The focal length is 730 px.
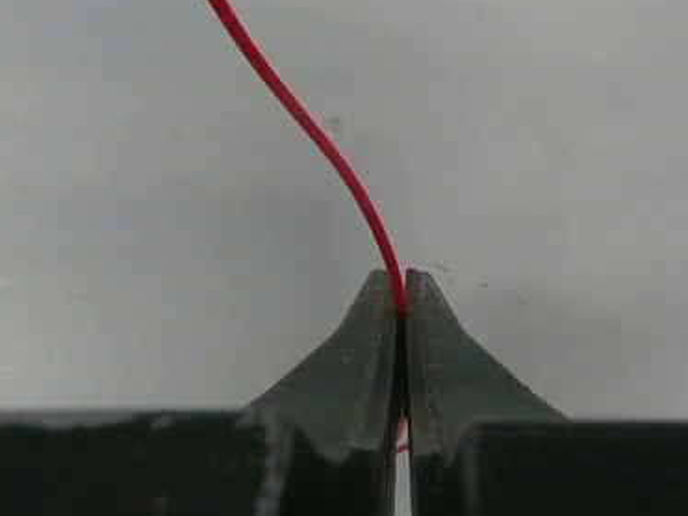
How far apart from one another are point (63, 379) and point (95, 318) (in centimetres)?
1.7

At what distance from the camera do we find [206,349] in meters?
0.20

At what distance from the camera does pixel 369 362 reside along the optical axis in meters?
0.10

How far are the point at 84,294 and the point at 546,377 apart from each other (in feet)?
0.48

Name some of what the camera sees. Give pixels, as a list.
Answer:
- wire [253,62]

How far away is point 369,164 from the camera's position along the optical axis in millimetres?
224

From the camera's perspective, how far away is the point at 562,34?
10.01 inches

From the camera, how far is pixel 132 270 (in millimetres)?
199

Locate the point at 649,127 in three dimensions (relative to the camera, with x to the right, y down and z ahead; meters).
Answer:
(0.118, -0.050, 0.268)

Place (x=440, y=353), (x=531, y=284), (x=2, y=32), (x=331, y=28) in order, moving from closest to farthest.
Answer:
(x=440, y=353)
(x=2, y=32)
(x=331, y=28)
(x=531, y=284)

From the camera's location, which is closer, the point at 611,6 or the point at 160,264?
the point at 160,264

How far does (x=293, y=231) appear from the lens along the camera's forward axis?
0.21 m

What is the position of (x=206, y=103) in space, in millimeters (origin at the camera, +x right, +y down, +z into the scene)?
(-39, -44, 207)

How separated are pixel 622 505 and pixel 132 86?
0.19 m

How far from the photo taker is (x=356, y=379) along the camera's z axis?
91mm

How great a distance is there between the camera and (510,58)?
0.805ft

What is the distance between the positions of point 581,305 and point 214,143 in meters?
0.14

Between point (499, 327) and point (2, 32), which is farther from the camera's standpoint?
point (499, 327)
